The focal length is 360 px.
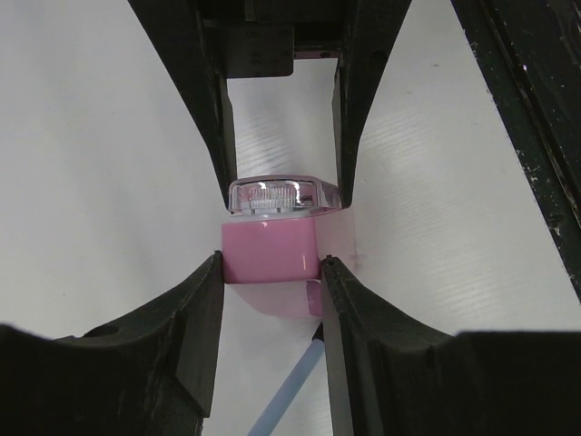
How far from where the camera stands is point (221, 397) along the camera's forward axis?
33.1 cm

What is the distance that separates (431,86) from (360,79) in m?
0.22

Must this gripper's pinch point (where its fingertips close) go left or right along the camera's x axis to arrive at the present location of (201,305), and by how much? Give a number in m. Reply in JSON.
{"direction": "left", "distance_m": 0.021}

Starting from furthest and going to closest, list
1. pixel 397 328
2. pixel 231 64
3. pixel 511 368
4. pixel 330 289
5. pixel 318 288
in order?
pixel 231 64 > pixel 318 288 > pixel 330 289 > pixel 397 328 > pixel 511 368

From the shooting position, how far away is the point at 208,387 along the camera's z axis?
0.12 m

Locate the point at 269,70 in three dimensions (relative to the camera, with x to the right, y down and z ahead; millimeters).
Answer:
(-13, -86, 200)

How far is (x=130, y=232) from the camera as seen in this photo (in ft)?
1.16

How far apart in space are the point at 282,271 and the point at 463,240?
0.24 metres

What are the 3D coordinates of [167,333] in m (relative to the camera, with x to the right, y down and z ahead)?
(-0.027, 0.024, 0.077)

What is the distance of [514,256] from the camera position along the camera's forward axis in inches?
12.36

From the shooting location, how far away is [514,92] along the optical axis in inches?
12.99

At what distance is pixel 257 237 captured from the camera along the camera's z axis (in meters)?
0.14

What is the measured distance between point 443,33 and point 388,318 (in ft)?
1.14

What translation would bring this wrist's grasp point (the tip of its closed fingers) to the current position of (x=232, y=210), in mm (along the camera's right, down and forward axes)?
(-19, -24, 1)

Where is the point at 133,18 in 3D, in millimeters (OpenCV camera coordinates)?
(-170, -218, 376)

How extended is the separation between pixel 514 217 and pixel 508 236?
0.059 ft

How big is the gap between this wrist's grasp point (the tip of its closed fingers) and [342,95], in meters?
0.08

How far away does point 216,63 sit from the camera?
0.17 metres

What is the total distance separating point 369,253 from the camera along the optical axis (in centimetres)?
32.8

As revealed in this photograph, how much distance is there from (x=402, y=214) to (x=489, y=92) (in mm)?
141

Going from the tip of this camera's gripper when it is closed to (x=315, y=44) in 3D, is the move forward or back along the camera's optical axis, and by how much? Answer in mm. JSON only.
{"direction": "forward", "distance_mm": 41}

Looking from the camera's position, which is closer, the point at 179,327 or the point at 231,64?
the point at 179,327

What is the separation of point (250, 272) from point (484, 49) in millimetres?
336

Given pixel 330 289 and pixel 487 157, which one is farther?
pixel 487 157

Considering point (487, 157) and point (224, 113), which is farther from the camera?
point (487, 157)

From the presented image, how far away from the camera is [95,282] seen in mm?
354

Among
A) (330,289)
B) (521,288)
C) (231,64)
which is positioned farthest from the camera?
(521,288)
